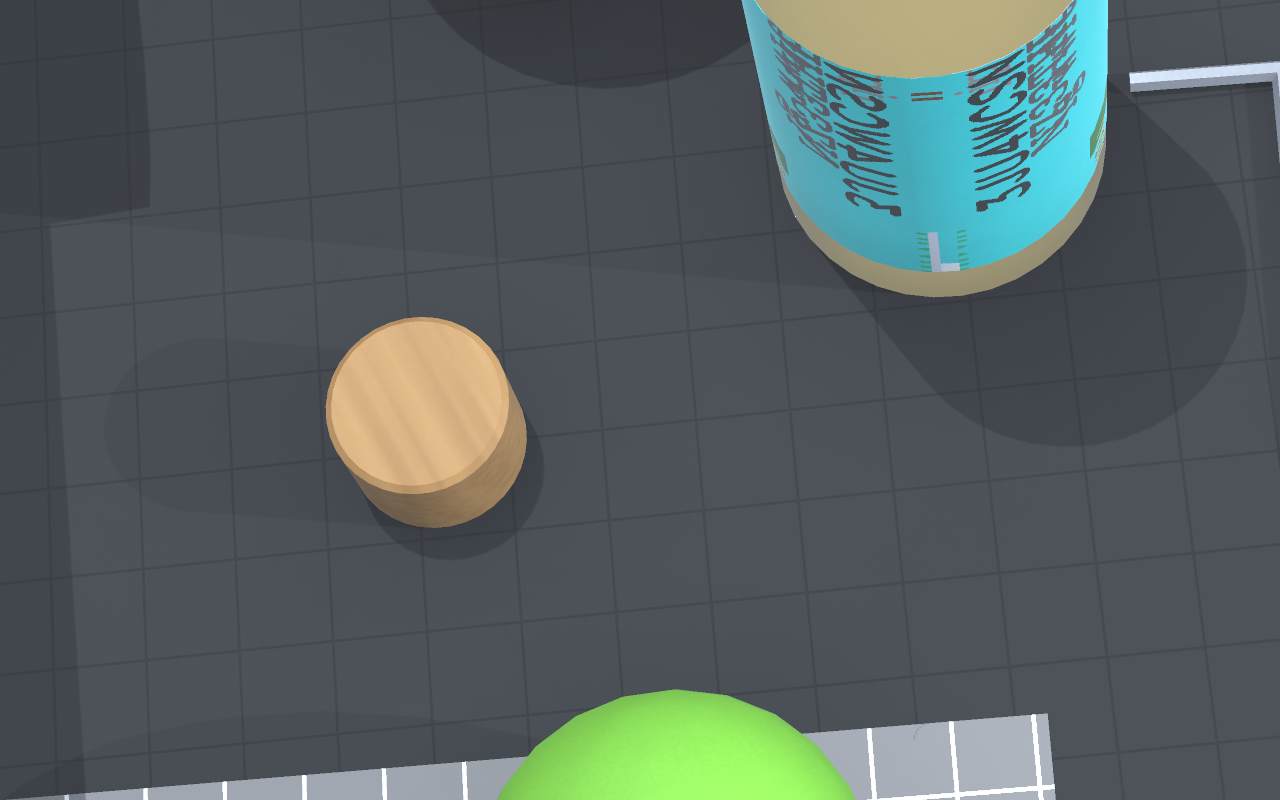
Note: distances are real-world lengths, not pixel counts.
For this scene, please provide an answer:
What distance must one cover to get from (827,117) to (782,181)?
8.0 cm

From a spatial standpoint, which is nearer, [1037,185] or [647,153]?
[1037,185]

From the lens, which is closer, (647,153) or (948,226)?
(948,226)

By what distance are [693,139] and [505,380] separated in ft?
0.23

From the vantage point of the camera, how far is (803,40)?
0.63 m

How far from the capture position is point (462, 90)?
76.1cm

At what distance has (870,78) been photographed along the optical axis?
0.63 meters

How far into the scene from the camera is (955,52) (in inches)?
24.45

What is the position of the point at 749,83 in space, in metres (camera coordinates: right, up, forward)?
(0.022, 0.063, 0.754)

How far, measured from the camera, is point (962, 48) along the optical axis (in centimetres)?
62.0

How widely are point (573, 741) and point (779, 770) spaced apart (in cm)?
3.7

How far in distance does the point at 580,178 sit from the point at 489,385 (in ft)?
0.20

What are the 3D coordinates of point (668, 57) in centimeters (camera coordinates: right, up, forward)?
(0.6, 6.9, 75.8)

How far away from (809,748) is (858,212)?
10.3cm

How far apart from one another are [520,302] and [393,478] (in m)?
0.06

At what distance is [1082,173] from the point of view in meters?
0.71

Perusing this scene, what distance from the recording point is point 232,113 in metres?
0.77

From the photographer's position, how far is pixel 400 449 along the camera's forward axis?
71.1 cm

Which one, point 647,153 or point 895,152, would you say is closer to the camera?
point 895,152

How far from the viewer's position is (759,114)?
75.2 centimetres

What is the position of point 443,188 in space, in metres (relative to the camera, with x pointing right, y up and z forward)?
(-0.039, 0.042, 0.755)
